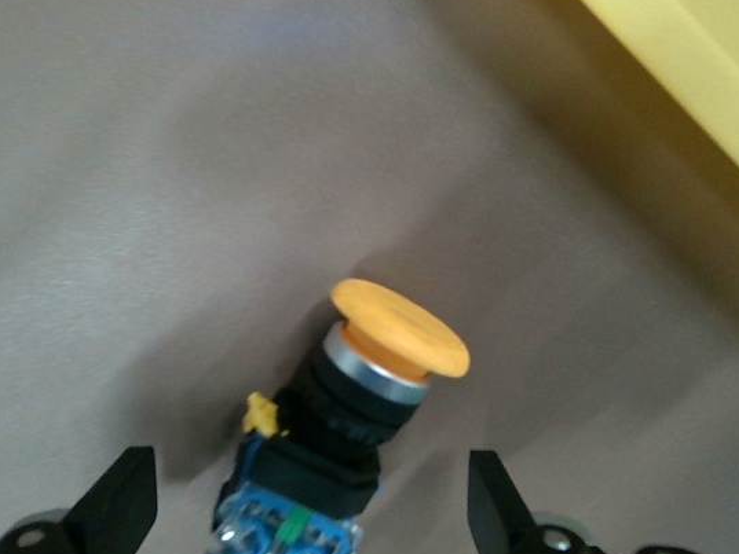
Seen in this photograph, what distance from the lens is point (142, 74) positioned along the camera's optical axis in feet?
0.44

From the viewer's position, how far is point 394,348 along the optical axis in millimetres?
128

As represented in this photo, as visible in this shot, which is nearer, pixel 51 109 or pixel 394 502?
pixel 51 109

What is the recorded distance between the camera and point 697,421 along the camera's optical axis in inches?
6.64

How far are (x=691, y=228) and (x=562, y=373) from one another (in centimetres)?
5.6

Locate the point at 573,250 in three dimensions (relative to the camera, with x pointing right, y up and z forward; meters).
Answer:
(0.058, 0.008, 0.154)

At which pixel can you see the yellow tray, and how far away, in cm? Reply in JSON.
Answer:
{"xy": [681, 61], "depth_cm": 11.8}

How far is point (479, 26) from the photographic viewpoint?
0.460 feet

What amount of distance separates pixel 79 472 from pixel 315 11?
14.5 cm

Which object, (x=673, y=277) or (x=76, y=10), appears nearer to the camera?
(x=76, y=10)

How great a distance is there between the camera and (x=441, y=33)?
14.0cm

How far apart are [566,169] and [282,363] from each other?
0.10 metres

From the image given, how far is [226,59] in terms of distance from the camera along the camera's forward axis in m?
0.14

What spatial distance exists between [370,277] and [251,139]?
0.05 meters

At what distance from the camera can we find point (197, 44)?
0.14 meters

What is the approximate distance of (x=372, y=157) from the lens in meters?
0.14

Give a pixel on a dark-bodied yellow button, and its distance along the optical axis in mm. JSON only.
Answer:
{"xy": [372, 384], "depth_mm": 129}

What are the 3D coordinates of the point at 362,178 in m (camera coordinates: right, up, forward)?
(-0.002, 0.027, 0.145)

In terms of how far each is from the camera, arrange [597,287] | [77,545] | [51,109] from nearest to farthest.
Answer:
[77,545]
[51,109]
[597,287]
